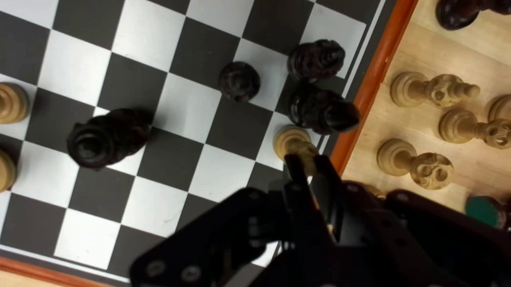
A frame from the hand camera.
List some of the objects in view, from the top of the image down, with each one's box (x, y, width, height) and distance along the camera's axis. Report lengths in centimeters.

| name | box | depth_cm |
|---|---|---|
| chessboard | [0, 0, 396, 286] | 19.8 |
| chessboard | [341, 0, 170, 212] | 23.6 |
| dark wooden chess piece | [287, 39, 58, 44] | 15.4 |
| dark wooden chess piece | [219, 61, 42, 41] | 15.2 |
| dark wooden chess piece | [288, 83, 72, 51] | 17.2 |
| dark wooden chess piece | [67, 108, 83, 63] | 14.5 |
| dark wooden chess piece | [465, 196, 46, 37] | 24.1 |

